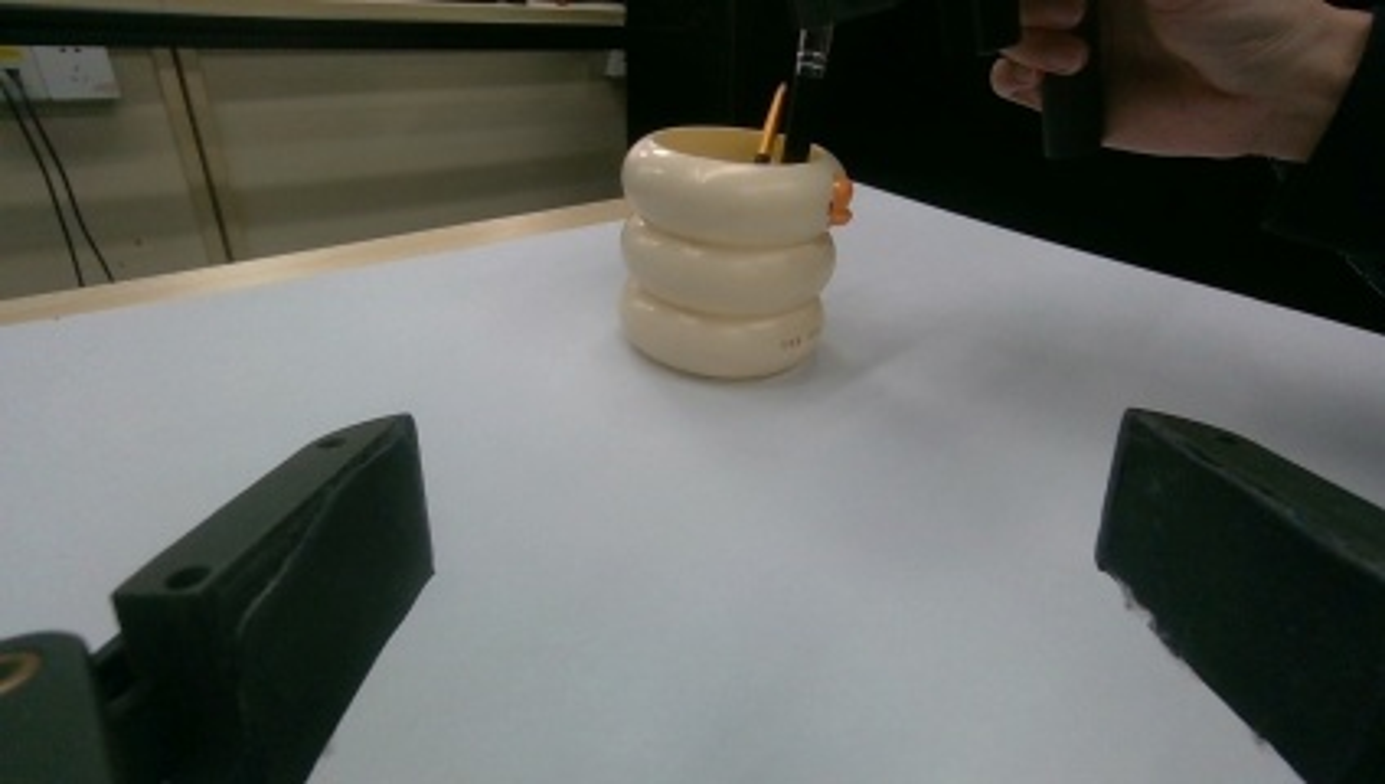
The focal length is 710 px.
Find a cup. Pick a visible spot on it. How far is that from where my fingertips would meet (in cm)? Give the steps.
Where the fingertips would meet: pixel (752, 439), depth: about 11.4 cm
Cup: pixel (730, 253), depth: about 30.2 cm
Ahead = object depth - fingertip depth = 30.2 - 11.4 = 18.8 cm
Right of the fingertips: about 0.6 cm
Down from the fingertips: about -6.7 cm
Straight-line distance = sqrt(ahead^2 + right^2 + down^2) = sqrt(18.8^2 + 0.6^2 + (-6.7)^2) = 20.0 cm
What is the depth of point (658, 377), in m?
0.333
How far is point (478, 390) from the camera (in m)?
0.311
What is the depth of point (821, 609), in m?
0.217
